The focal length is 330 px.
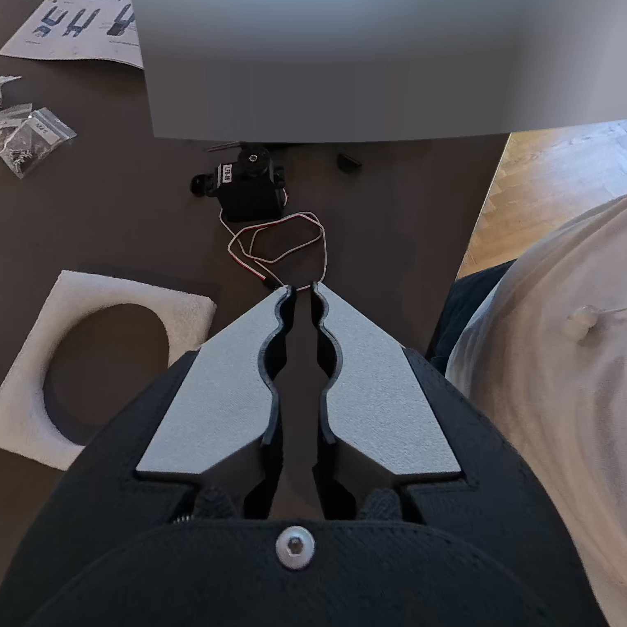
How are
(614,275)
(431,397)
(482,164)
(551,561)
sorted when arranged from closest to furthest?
(551,561)
(431,397)
(614,275)
(482,164)

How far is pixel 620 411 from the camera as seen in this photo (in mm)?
159

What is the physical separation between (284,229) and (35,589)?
0.224 metres

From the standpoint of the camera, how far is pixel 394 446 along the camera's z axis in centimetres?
6.9

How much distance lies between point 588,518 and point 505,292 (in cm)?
13.8

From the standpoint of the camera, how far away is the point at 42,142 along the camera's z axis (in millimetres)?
291

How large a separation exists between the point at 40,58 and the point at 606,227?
1.722ft

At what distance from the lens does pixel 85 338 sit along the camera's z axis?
0.225 metres

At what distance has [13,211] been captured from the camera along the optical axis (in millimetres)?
271

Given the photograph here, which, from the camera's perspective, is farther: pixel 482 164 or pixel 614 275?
pixel 482 164

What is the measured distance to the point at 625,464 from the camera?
152 mm

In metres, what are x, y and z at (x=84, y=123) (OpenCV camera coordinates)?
(-0.212, -0.175, 0.302)

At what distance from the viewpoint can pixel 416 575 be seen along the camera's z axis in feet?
0.154

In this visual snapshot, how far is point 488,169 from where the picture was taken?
0.255 meters

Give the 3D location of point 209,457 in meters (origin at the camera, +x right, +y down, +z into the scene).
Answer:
(-0.021, 0.029, 0.066)

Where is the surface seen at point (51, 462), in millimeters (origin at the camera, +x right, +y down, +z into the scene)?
(-151, 86, 185)

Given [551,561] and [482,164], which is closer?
[551,561]

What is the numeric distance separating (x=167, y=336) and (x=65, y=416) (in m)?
0.079

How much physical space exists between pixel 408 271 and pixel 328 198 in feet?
0.275

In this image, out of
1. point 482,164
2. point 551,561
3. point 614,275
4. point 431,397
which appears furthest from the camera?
point 482,164

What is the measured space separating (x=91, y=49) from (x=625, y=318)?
484 mm

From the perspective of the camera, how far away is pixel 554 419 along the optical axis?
189 millimetres
